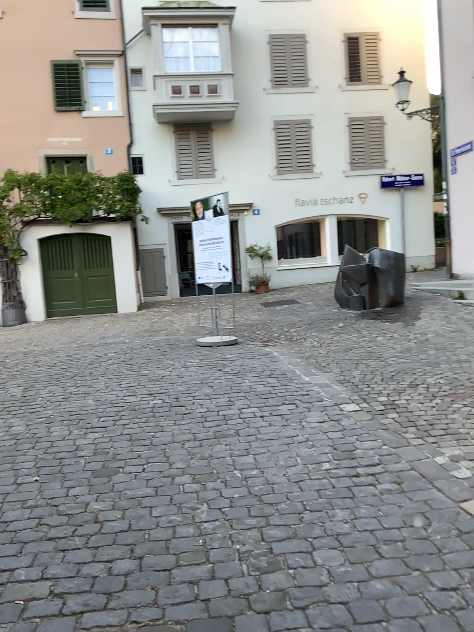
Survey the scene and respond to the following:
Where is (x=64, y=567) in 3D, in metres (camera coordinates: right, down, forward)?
(-0.76, 1.15, 2.33)

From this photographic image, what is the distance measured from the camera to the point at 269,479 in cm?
315

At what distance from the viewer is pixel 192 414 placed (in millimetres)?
4480

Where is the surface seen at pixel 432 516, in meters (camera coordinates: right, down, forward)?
(0.98, 1.04, 2.62)

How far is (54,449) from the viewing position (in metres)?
3.81

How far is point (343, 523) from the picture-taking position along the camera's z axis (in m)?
2.59

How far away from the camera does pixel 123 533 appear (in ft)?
8.52

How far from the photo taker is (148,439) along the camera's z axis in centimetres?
394

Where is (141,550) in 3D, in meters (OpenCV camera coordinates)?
(-0.44, 1.12, 2.44)

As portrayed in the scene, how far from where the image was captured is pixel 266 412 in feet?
14.6

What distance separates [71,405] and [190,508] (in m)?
2.45

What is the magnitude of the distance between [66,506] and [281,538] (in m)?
1.24

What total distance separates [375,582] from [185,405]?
9.34 feet

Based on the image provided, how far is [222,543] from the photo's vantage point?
8.06 feet

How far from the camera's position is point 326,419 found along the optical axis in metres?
4.17

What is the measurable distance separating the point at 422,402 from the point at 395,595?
2.51 meters
